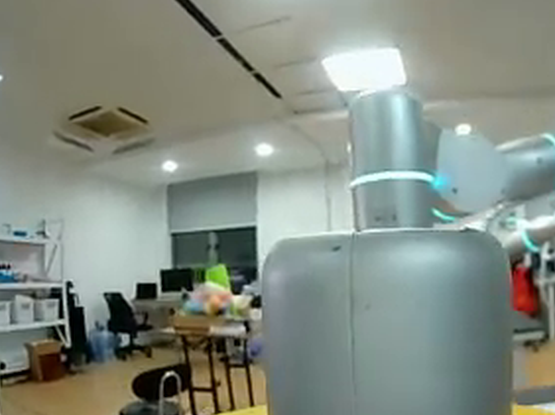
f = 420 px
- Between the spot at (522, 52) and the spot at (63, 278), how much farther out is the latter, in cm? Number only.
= 191
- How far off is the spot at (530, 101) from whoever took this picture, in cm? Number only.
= 340
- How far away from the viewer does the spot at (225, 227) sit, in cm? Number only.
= 569
